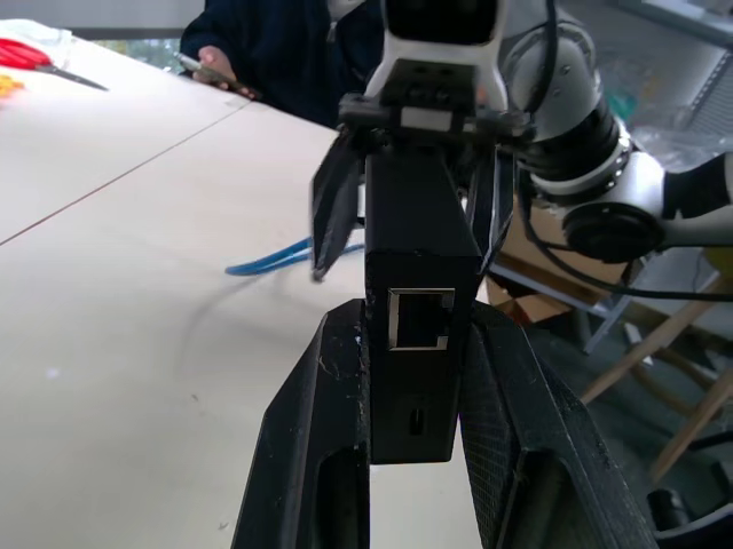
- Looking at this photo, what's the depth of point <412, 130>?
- 0.160 m
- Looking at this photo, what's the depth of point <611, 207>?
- 0.290 m
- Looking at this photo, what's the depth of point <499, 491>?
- 0.064 m
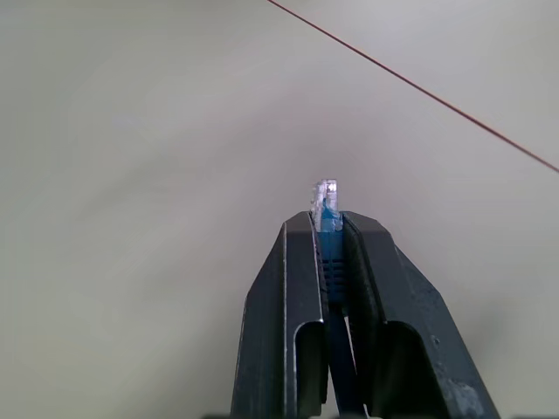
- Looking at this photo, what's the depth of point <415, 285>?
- 0.066 m
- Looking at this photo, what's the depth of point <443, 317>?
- 0.061 m
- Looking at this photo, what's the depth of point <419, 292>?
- 0.064 m
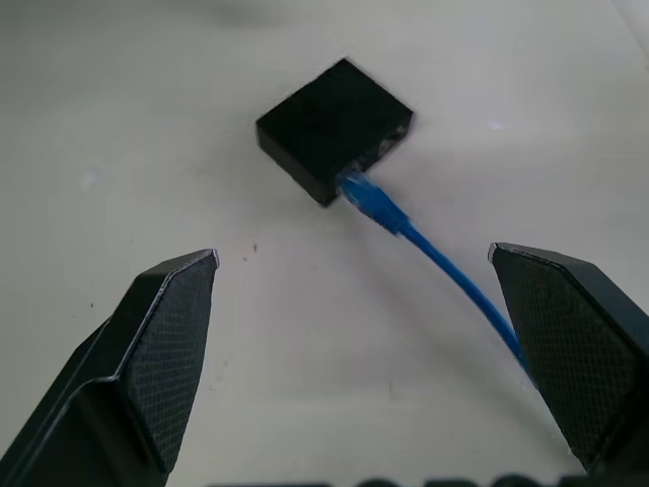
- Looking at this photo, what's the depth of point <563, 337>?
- 0.073 m
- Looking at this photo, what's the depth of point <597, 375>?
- 0.065 m
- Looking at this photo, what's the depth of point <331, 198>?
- 0.174 m
